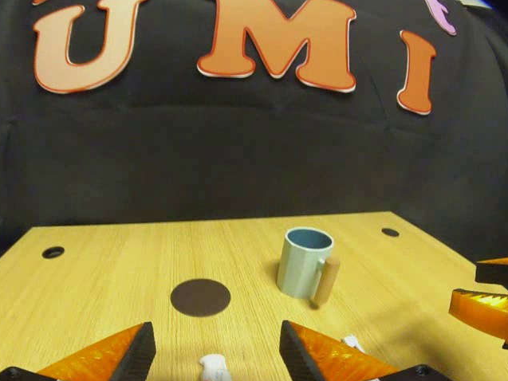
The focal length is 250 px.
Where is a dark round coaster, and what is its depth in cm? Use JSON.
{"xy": [199, 296], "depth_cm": 36.5}
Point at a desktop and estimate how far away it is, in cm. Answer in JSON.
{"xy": [90, 287], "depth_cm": 36.7}
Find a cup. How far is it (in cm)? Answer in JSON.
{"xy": [303, 263], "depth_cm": 33.0}
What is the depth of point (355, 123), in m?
0.515
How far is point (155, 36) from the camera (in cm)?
36.3
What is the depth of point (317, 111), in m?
0.505
